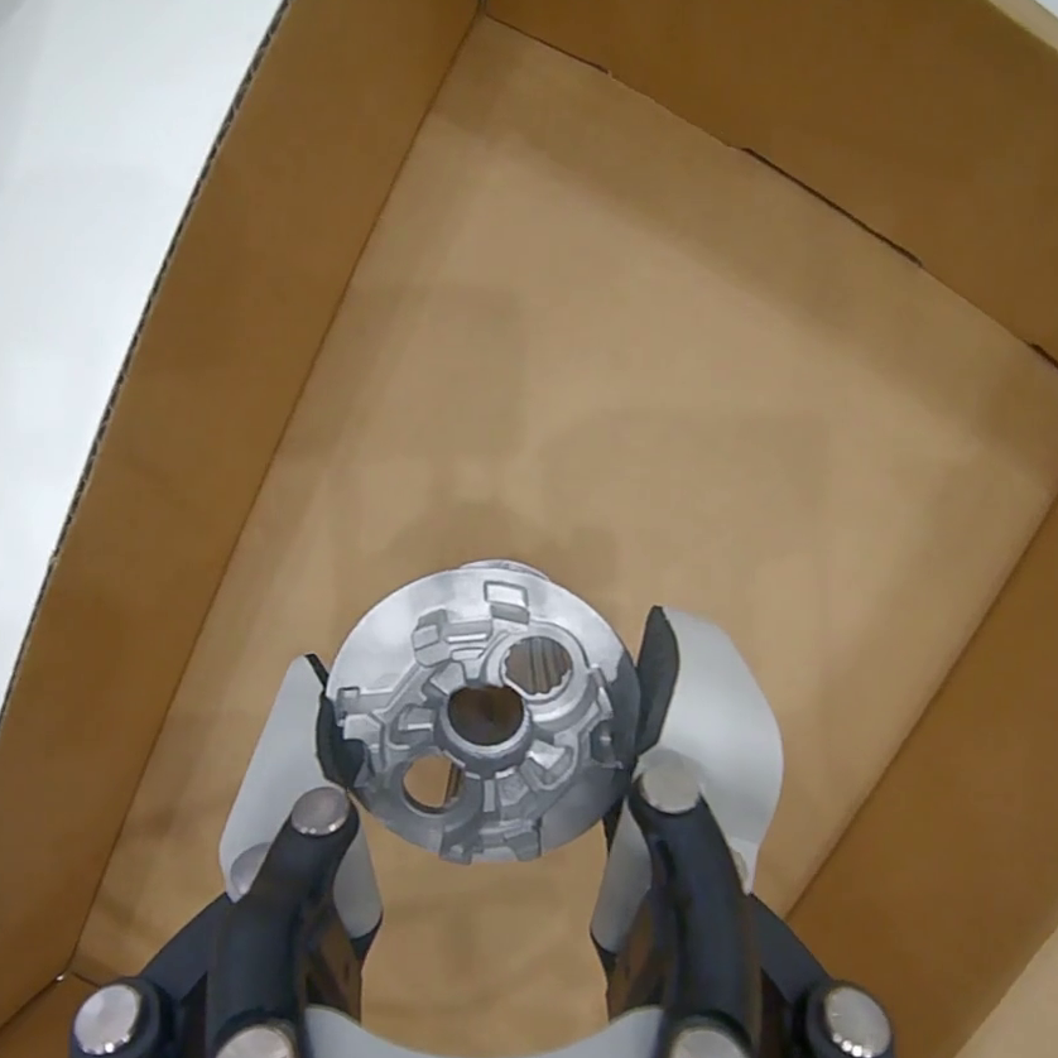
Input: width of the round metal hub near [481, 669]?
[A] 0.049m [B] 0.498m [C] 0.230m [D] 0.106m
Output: [A] 0.049m
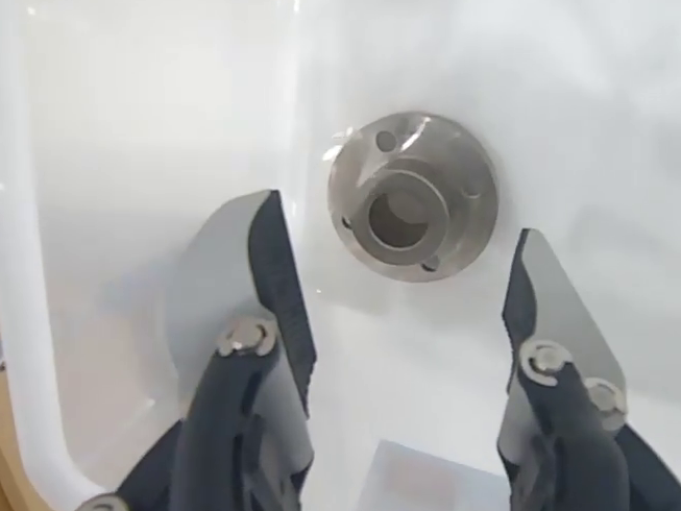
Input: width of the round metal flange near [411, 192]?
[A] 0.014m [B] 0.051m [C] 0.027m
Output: [B] 0.051m
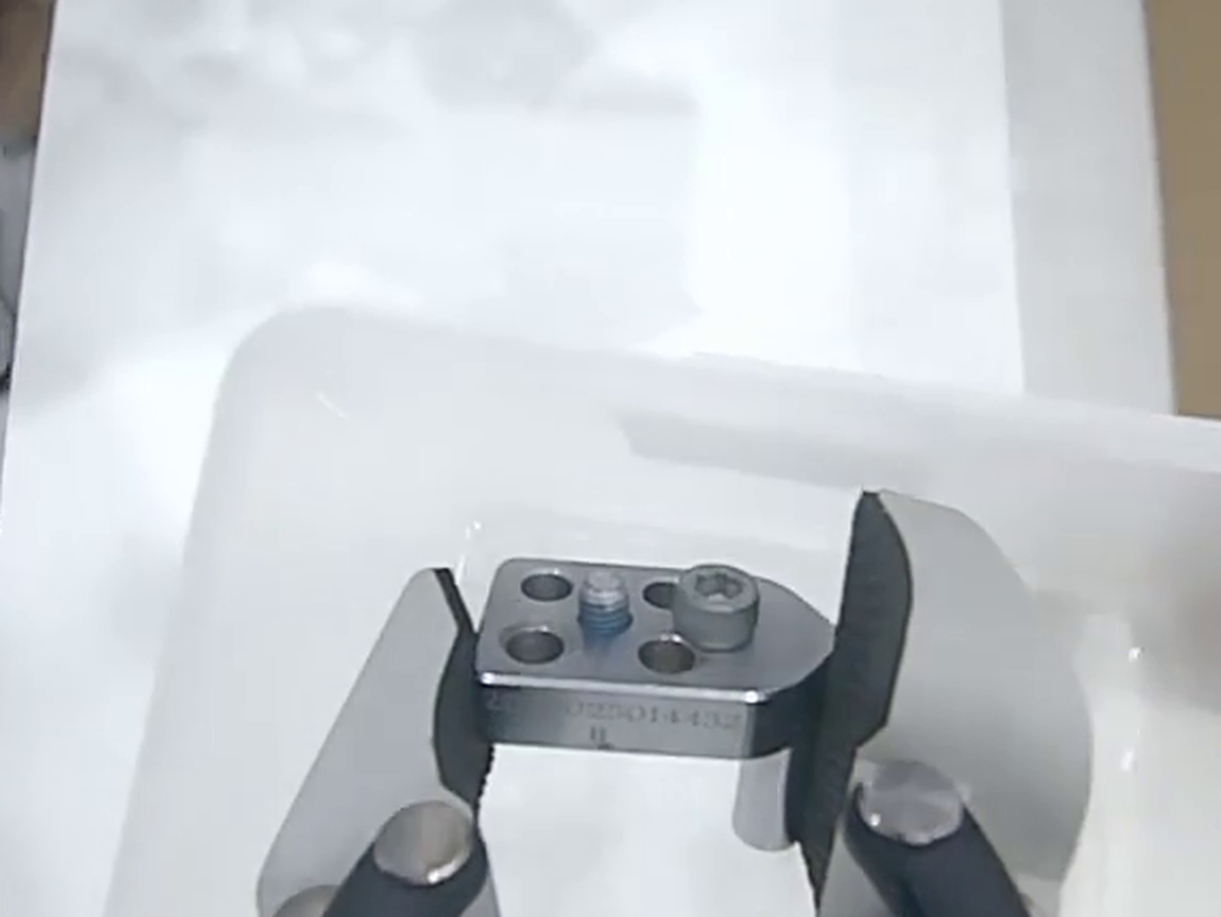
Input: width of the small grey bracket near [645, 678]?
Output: 0.023m.
